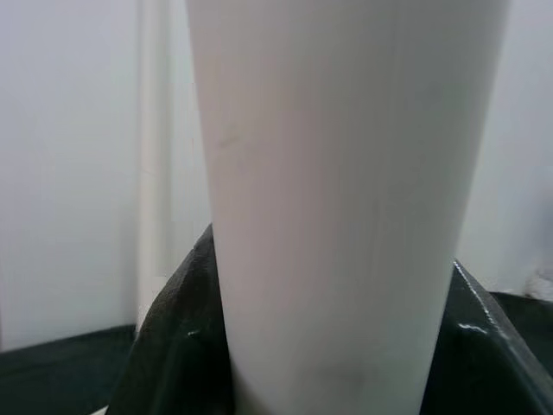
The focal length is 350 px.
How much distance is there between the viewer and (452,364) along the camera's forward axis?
0.060m

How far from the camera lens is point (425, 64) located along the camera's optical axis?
0.048 metres

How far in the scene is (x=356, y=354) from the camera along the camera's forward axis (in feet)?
0.180

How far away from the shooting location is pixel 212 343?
5.8cm

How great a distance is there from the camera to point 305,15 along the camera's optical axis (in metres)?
0.046

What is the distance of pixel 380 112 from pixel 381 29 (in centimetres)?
1.1

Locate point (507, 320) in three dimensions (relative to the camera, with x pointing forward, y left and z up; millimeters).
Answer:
(62, -40, -20)

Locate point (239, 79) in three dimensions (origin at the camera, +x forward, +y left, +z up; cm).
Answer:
(5.4, 0.6, 1.9)

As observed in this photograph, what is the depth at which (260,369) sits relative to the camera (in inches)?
2.27

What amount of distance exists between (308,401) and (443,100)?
0.051m

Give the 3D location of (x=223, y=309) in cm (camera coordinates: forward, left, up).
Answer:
(6.1, 1.0, -1.8)

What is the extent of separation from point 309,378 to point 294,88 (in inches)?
1.75

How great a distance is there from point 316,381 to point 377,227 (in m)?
0.026

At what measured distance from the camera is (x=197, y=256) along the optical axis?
69 millimetres

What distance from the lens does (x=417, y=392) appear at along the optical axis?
0.198 ft

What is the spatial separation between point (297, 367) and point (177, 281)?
0.026m

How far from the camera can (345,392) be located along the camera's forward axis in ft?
0.185

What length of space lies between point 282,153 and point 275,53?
0.014 meters
